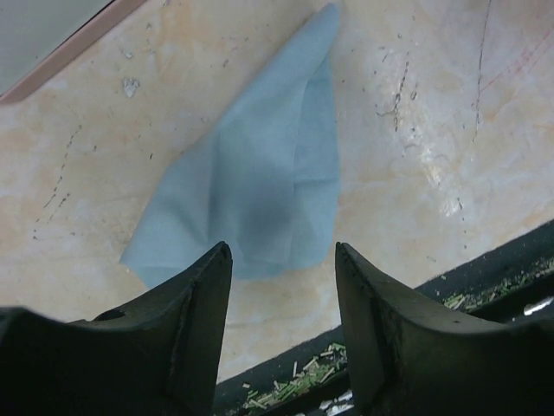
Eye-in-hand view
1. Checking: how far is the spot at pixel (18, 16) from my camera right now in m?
0.156 m
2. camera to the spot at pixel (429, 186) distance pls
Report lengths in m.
0.173 m
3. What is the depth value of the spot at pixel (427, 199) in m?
0.175 m
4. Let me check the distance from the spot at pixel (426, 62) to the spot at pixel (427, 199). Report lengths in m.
0.067 m
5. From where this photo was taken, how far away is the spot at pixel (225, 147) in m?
0.156 m
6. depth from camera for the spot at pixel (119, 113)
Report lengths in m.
0.166 m
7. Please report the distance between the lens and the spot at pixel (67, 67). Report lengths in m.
0.161 m
